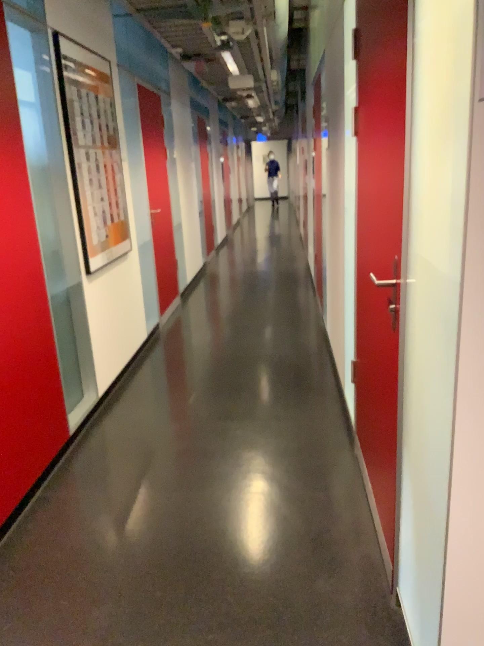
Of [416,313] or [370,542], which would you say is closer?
[416,313]

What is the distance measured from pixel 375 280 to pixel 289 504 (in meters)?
1.02

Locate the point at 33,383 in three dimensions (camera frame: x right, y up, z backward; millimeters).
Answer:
(-940, -305, -2449)

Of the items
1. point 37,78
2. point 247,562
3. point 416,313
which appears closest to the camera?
point 416,313

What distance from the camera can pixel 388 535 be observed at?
82.8 inches

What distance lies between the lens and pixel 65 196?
2.98 meters

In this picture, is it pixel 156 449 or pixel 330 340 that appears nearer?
pixel 156 449

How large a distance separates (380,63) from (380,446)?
4.70 feet

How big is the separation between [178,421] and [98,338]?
719 mm

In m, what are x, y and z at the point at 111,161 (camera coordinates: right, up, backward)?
(-0.87, 1.03, -3.61)

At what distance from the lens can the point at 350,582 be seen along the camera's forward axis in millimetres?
1886

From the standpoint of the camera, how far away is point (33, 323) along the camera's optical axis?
2.44 meters

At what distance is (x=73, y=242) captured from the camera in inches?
119

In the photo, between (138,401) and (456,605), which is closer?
(456,605)

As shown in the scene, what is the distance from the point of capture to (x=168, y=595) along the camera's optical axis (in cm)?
187

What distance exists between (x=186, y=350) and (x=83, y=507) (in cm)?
207

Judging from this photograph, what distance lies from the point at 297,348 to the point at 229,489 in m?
1.96

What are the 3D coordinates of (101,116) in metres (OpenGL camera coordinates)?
(-0.89, 1.27, -3.44)

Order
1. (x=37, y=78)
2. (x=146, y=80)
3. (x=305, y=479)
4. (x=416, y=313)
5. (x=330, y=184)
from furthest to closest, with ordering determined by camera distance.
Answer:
(x=146, y=80) > (x=330, y=184) > (x=37, y=78) > (x=305, y=479) > (x=416, y=313)

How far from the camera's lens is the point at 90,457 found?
2.82 metres

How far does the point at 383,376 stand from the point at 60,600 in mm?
1430

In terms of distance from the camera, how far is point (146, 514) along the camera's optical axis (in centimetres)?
231

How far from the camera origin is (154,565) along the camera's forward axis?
79.4 inches
